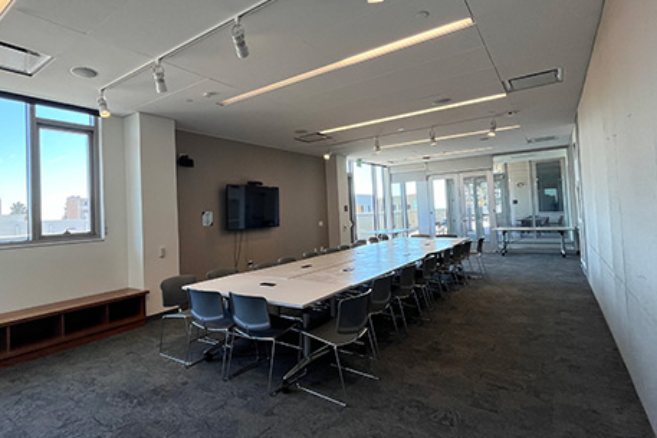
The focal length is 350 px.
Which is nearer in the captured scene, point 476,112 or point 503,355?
point 503,355

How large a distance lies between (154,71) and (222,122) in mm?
2461

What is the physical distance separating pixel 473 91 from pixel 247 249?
494 centimetres

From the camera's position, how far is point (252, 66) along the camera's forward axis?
3574 mm

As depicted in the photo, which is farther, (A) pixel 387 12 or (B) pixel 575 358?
(B) pixel 575 358

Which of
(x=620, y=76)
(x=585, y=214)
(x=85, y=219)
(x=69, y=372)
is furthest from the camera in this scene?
(x=585, y=214)

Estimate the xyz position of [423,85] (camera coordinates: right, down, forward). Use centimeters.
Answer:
(119, -172, 451)

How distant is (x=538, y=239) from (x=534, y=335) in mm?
8661

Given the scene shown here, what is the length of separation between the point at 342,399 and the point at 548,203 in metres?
11.3

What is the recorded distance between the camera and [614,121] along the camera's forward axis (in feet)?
9.42

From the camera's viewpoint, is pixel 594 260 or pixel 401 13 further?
pixel 594 260

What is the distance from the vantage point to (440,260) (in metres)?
6.35

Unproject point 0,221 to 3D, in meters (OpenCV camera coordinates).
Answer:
(-4.04, 0.04, 3.95)

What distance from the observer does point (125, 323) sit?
4672mm

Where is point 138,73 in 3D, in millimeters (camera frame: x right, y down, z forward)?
(-2066, -1576, 3530)

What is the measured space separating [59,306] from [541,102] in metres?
7.41

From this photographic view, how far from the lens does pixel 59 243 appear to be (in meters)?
4.39

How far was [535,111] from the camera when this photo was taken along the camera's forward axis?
6.23 metres

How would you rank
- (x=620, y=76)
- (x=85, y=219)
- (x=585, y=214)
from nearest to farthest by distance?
(x=620, y=76) < (x=85, y=219) < (x=585, y=214)

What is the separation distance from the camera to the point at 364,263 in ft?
16.5

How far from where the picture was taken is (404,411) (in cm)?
278

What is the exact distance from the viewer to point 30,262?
13.5ft

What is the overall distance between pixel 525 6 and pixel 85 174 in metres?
5.56
